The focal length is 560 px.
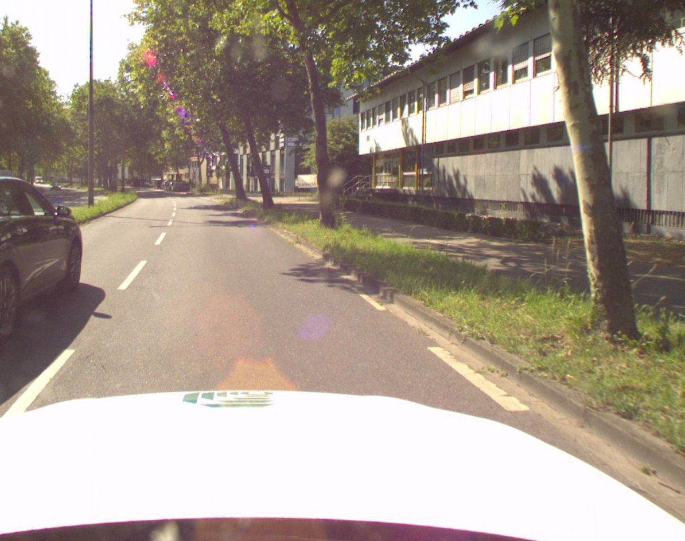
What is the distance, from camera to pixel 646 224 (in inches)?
768

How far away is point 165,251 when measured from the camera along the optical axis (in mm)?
12010

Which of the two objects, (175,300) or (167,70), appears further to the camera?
(167,70)

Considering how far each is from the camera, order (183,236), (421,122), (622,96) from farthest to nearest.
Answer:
(421,122) > (622,96) > (183,236)

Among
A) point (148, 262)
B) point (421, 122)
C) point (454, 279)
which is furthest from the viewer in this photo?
point (421, 122)

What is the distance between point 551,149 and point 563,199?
205 centimetres

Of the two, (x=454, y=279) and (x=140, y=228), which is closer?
(x=454, y=279)

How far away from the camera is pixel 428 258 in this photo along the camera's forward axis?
1069 centimetres

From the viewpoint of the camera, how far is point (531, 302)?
6980 mm

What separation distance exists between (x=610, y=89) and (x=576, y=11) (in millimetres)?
16094

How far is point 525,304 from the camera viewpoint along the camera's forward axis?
23.1ft

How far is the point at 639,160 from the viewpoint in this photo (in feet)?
63.8

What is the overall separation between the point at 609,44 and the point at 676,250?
5259 mm

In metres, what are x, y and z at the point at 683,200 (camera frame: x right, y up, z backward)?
(9.30, 2.13, -18.12)

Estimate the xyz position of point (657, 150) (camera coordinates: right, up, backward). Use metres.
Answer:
(9.12, 3.71, -18.80)

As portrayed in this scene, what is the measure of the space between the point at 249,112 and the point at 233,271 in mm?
16814

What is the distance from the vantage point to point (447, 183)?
32618 millimetres

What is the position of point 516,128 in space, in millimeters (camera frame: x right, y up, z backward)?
(6988, 5943, -24774)

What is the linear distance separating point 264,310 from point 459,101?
25.3 metres

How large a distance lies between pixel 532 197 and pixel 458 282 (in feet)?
58.4

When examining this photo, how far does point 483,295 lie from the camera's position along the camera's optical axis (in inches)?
308

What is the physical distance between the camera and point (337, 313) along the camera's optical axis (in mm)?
6965

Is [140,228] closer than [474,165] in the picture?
Yes
